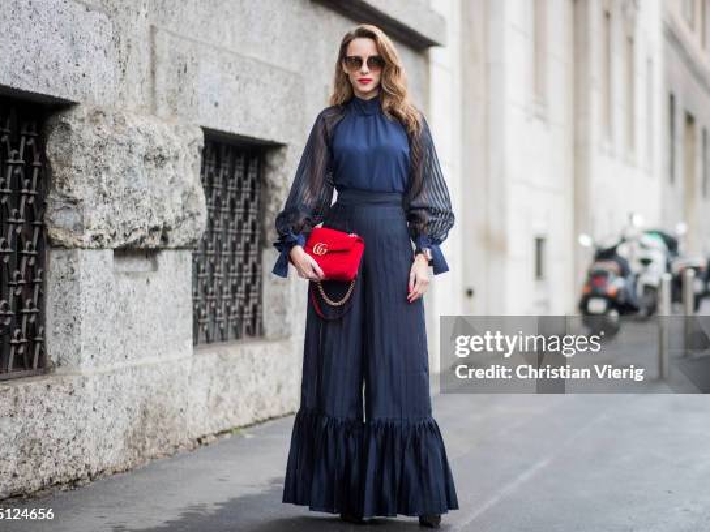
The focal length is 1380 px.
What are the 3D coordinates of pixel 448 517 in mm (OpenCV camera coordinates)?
(383, 1030, 5669)

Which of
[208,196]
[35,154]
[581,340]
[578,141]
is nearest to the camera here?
[35,154]

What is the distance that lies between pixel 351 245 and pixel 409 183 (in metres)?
0.40

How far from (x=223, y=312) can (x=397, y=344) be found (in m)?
3.14

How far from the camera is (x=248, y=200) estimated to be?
8.76m

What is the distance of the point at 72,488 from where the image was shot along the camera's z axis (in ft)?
20.3

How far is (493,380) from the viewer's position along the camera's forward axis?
11326mm

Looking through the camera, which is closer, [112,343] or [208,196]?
[112,343]

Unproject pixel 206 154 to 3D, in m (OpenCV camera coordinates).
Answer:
(-0.87, -0.65, 8.10)

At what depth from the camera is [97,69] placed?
6.44m

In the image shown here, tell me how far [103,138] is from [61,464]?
1.50 metres

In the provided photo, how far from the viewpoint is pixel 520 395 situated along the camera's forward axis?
1023cm

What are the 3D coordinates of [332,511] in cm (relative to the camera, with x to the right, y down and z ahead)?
(-9, 94, 530)

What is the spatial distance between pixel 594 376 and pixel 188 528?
6.61m

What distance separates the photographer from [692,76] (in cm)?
3664

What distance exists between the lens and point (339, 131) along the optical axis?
5.41m

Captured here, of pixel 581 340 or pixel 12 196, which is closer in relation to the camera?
pixel 12 196

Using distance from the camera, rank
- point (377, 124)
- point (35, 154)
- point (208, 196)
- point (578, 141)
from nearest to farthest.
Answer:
point (377, 124) < point (35, 154) < point (208, 196) < point (578, 141)

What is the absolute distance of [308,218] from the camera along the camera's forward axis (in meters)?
5.44

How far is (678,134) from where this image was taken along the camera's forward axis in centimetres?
3365

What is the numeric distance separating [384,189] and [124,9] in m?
2.02

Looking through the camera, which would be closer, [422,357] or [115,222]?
[422,357]

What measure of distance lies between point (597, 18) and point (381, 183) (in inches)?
627
